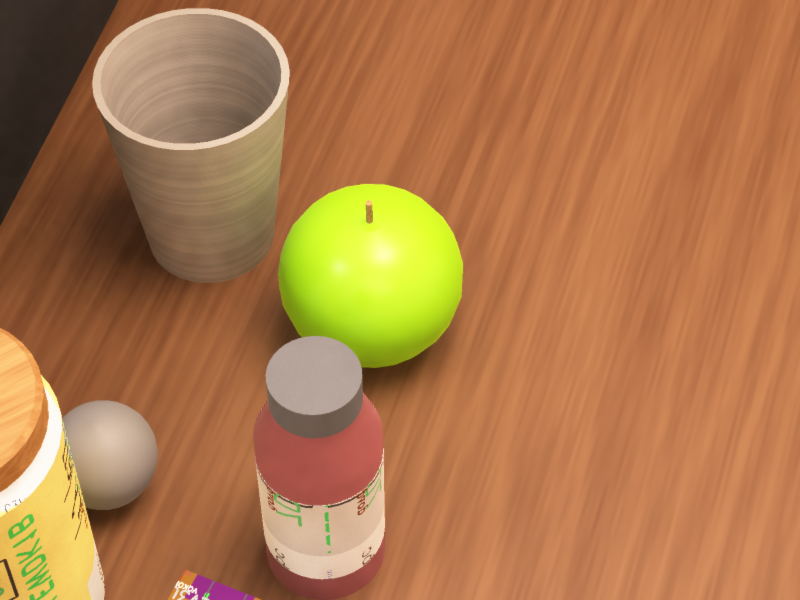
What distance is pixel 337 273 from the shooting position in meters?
0.668

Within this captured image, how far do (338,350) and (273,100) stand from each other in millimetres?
153

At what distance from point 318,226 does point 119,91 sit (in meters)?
0.094

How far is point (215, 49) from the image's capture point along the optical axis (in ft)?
2.342

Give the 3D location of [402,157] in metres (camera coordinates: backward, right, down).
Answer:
(-0.779, 0.001, -0.059)

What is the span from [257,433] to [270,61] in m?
0.163

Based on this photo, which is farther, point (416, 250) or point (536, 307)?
point (536, 307)

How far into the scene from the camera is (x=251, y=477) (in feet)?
2.243

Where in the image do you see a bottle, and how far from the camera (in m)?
(320, 471), 0.591 m

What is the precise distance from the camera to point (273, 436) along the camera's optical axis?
0.592 meters

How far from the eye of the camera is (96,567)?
63.1cm

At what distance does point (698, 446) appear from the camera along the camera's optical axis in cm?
69.1

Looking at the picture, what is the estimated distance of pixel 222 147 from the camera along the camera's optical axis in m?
0.664

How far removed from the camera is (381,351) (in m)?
0.680

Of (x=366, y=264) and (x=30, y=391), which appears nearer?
(x=30, y=391)

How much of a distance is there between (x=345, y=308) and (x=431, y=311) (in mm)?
32

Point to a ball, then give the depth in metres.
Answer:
[110, 452], 0.648 metres

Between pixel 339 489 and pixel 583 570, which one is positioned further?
pixel 583 570

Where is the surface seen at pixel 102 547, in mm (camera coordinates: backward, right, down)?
(-666, -106, 88)
